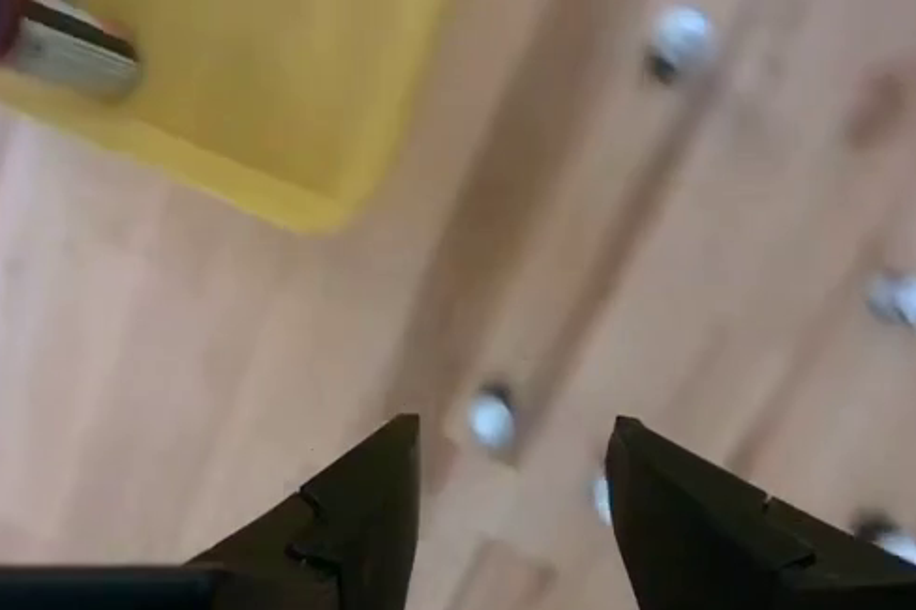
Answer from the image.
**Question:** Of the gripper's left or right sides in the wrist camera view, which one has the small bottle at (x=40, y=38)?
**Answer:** left

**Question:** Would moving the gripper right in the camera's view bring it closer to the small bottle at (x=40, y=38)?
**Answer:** no

